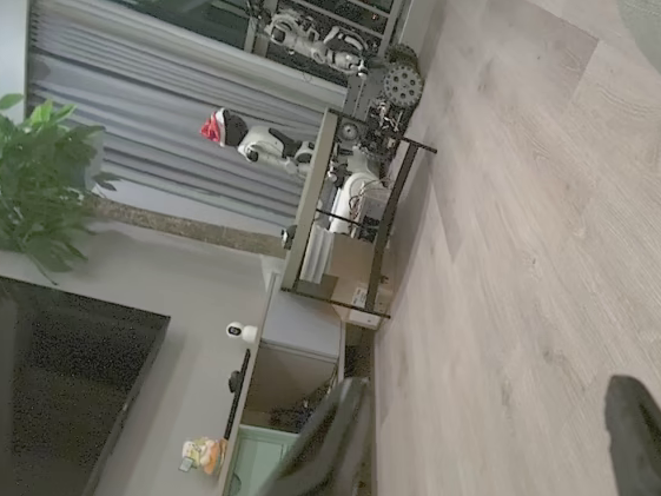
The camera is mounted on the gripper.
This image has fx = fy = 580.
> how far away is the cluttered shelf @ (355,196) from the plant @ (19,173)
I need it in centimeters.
169.8 cm.
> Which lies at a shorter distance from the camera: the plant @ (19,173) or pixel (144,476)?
Pixel (144,476).
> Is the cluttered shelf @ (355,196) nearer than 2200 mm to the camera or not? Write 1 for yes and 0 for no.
0
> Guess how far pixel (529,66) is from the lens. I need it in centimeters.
157.9 cm.
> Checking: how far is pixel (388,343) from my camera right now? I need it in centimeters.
236.6 cm.
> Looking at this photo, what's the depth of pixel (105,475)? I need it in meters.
2.188 m.
